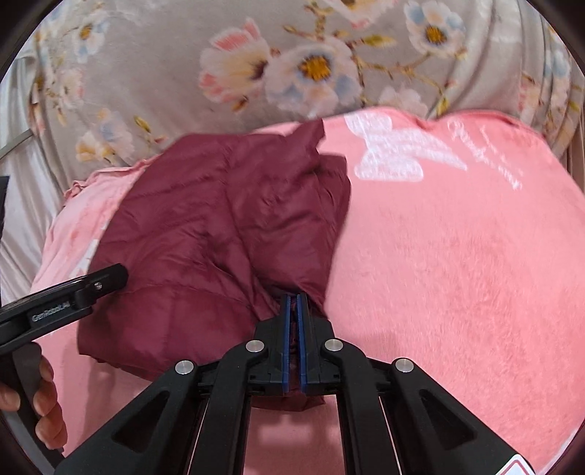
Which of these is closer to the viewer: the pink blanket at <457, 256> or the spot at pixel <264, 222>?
spot at pixel <264, 222>

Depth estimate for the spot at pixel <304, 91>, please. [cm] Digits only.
42.2

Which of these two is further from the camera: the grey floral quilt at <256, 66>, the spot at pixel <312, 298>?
grey floral quilt at <256, 66>

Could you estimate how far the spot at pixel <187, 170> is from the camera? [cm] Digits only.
20.7

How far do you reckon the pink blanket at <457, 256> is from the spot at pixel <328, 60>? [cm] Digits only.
44.3

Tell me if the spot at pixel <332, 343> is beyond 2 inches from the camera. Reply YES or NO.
YES

